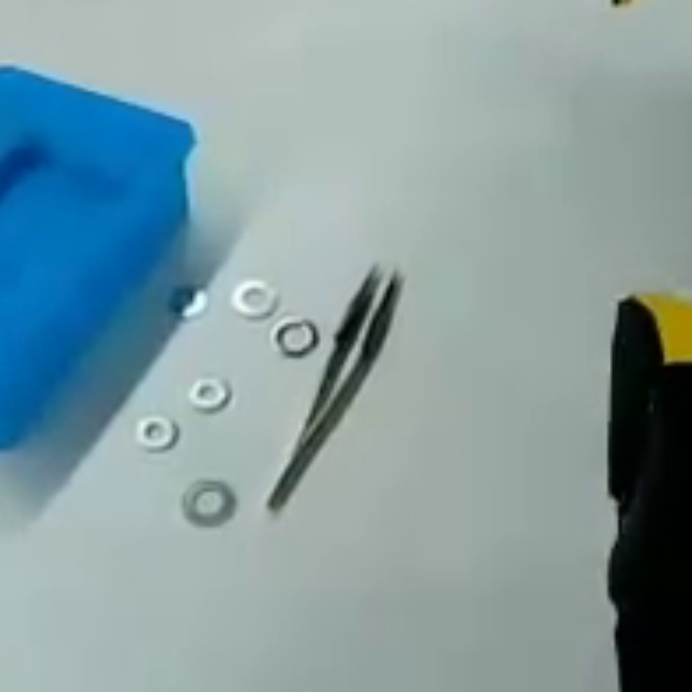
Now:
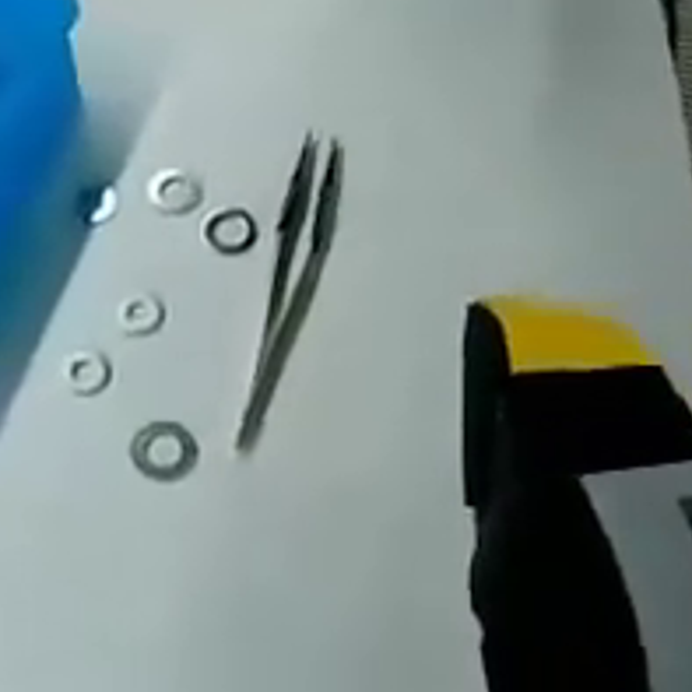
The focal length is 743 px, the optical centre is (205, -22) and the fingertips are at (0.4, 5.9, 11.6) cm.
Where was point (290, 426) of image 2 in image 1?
[319, 496]
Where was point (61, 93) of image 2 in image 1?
[171, 207]
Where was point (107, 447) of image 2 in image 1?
[163, 498]
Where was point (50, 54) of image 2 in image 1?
[167, 175]
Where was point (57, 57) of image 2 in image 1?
[173, 179]
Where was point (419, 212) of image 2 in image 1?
[463, 335]
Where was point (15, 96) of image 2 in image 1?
[132, 205]
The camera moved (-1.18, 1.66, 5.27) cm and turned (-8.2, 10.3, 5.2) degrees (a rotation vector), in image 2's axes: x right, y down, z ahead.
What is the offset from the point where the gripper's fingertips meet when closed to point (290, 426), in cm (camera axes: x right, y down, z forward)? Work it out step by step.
In image 1: (319, 496)
Lens distortion: too large to triangulate
Depth ≈ 19.2 cm
Right of the camera ≈ 2.5 cm
Down from the camera ≈ 13.4 cm
From the fingertips = (right, down, depth) − fingertips = (2.5, 13.4, 19.2) − (0.4, 5.9, 11.6) = (2.1, 7.5, 7.6) cm
Between the fingers? no
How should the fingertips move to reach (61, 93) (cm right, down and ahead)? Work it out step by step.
In image 1: (171, 207)
Lens distortion: too large to triangulate
Depth ≈ 27.7 cm
Right of the camera ≈ -5.5 cm
Down from the camera ≈ 4.4 cm
From the fingertips = (right, down, depth) − fingertips = (-5.5, 4.4, 27.7) − (0.4, 5.9, 11.6) = (-5.9, -1.5, 16.1) cm
Between the fingers? no
